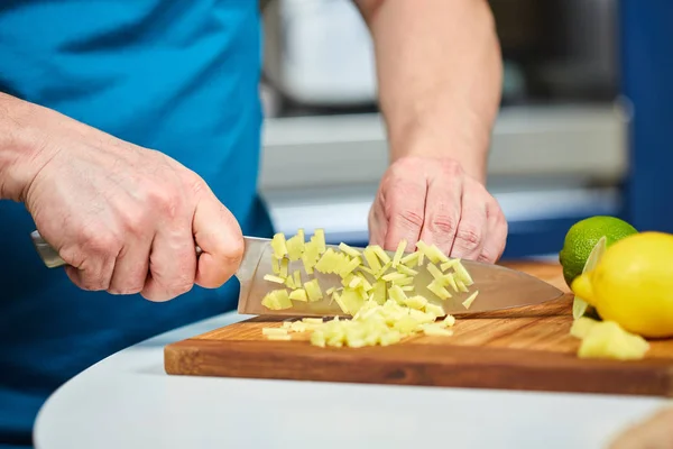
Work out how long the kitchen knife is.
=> 34.1 centimetres.
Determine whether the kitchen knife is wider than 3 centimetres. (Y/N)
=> Y.
